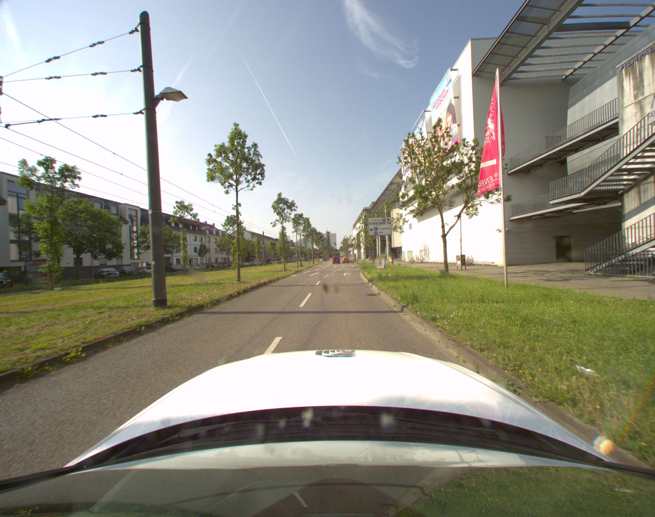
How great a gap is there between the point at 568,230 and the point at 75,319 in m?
31.3

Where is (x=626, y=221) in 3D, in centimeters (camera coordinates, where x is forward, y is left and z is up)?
(1254, -1508, 180)

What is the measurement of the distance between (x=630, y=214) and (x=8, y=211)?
180 ft

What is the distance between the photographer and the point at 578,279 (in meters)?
11.1

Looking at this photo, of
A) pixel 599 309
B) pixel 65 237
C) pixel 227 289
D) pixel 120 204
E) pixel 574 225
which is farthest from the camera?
pixel 120 204

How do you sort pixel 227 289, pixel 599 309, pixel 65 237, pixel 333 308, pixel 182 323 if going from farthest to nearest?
pixel 65 237 → pixel 227 289 → pixel 333 308 → pixel 182 323 → pixel 599 309

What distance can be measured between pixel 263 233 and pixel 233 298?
51875 mm

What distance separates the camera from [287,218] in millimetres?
27750

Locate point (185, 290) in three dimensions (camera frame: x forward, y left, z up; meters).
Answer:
(11.50, 6.90, -1.55)

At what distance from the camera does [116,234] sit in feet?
96.3

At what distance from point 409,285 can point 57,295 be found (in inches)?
650

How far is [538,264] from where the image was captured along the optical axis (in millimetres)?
20354

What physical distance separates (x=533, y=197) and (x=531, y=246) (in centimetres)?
422

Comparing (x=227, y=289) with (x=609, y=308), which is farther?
(x=227, y=289)

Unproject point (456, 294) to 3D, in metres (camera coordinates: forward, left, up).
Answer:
(7.25, -3.69, -1.09)

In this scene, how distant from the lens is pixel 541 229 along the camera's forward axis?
70.5 ft

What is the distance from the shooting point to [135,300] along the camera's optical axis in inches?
336

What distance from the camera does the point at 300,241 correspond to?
3977 cm

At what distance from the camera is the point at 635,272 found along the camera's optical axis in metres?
10.5

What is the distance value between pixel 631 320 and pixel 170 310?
31.7 ft

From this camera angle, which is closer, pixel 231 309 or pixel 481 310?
pixel 481 310

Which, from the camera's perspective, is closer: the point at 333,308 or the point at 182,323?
the point at 182,323

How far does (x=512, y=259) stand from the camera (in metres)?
21.5
